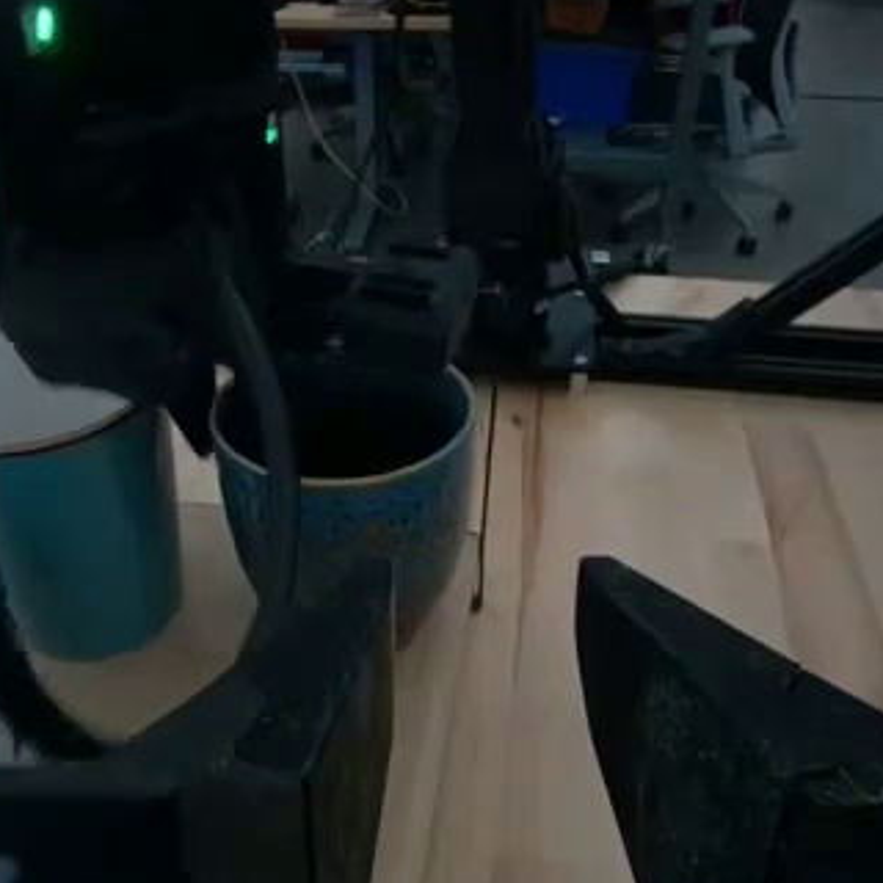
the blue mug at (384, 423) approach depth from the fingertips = 9 inches.
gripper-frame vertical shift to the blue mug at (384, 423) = Down 2 inches.
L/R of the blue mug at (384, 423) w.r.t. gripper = Left.
